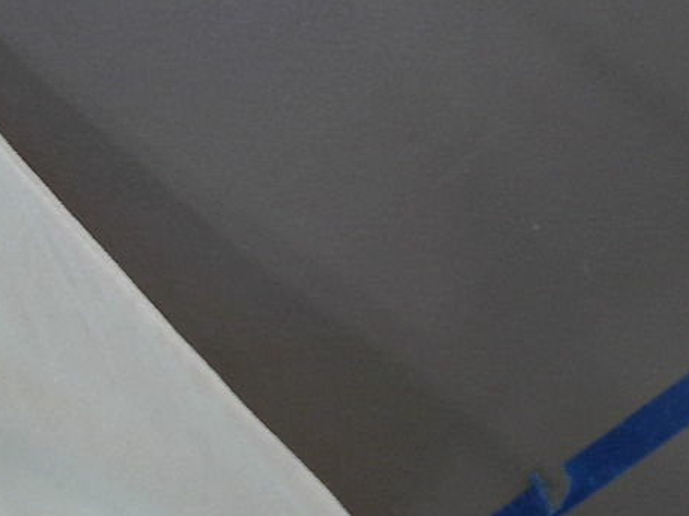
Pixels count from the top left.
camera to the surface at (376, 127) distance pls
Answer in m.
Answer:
0.183 m or so.
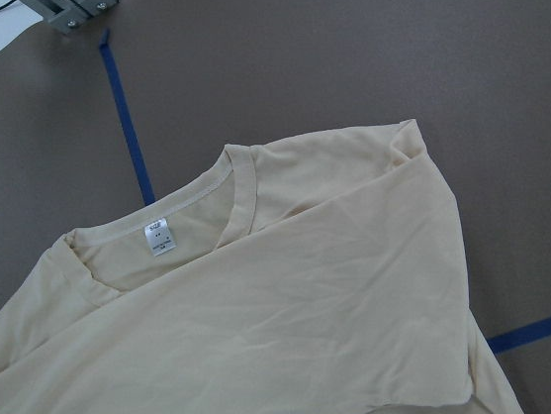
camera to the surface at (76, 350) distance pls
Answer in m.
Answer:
0.366 m or so.
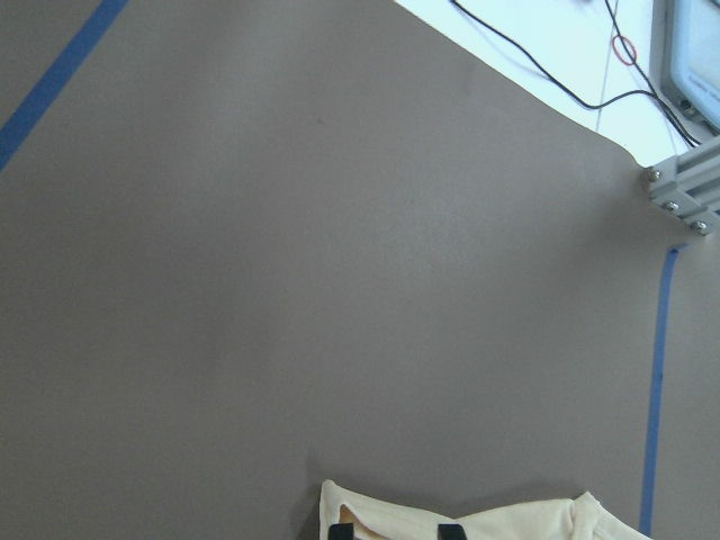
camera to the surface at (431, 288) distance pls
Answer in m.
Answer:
0.303 m or so.
